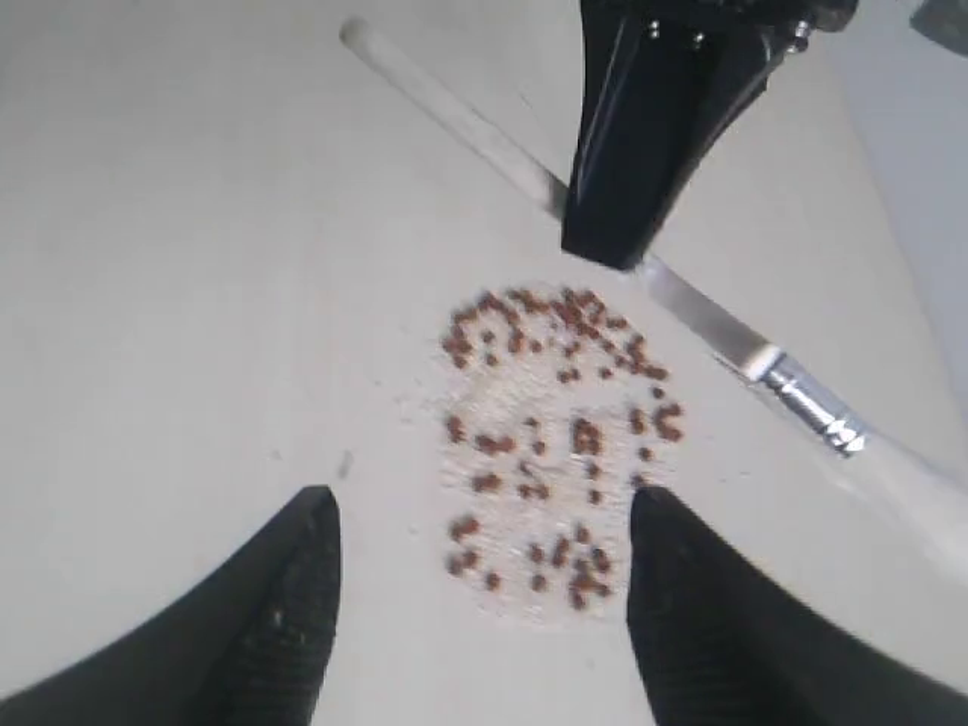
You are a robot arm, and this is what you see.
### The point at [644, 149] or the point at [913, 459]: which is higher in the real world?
point at [644, 149]

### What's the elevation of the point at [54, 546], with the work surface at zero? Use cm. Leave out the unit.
0.0

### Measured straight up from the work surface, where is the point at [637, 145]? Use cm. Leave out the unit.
22.2

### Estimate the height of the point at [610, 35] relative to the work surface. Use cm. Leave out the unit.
23.4

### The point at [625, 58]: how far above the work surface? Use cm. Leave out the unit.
23.3

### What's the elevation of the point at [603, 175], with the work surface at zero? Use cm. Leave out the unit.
21.1

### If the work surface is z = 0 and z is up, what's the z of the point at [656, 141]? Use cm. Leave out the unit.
22.5

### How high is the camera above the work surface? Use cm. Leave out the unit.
33.4

